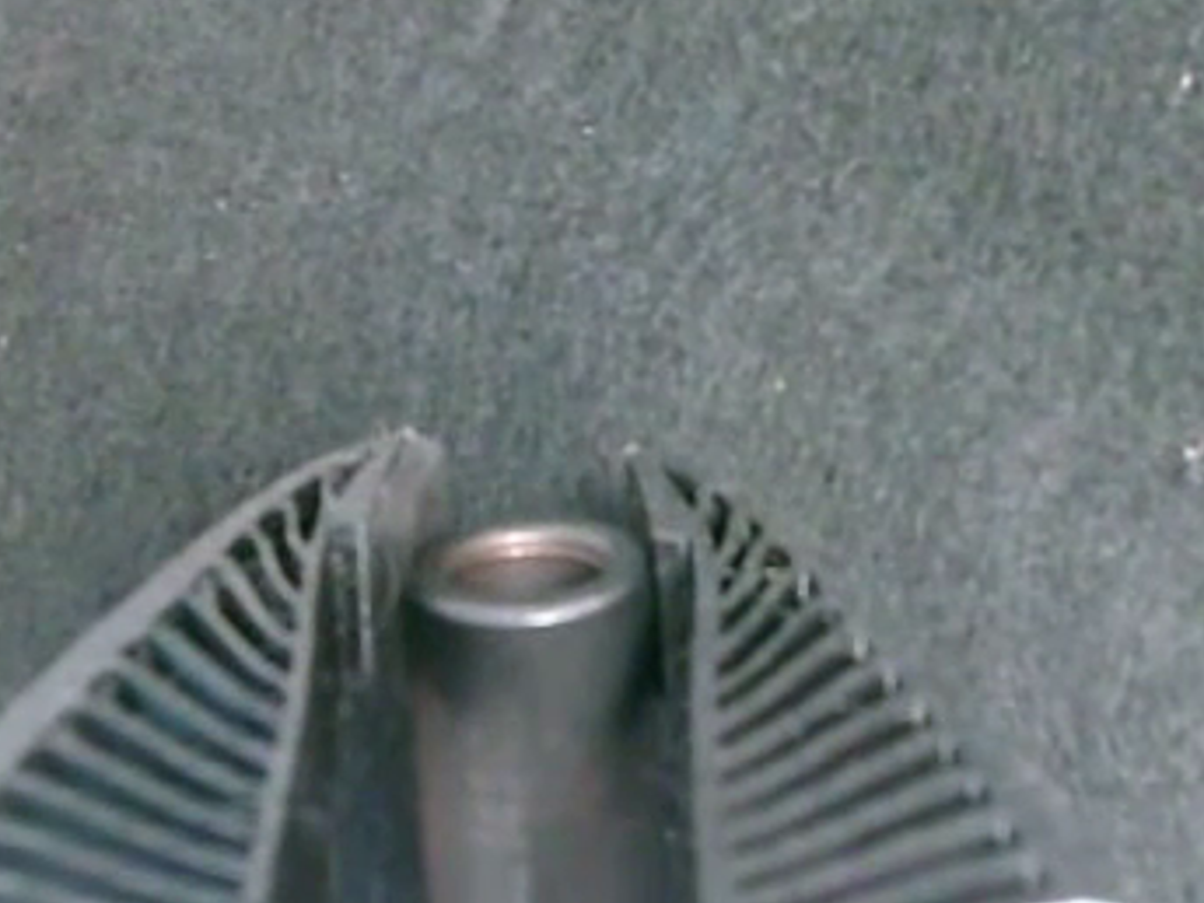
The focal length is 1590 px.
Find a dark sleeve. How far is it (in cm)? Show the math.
Pixel: (526, 764)
Opposite edges: (418, 792), (638, 792)
Size in the image = 638 - 418 = 220 px
Physical size ≈ 1.7 cm
Distance from the camera = focal length * physical size / size in the image = 1590 * 1.7 / 220 = 12.3 cm
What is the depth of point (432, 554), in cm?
12.3
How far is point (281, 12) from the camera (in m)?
0.183
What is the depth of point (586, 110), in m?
0.162
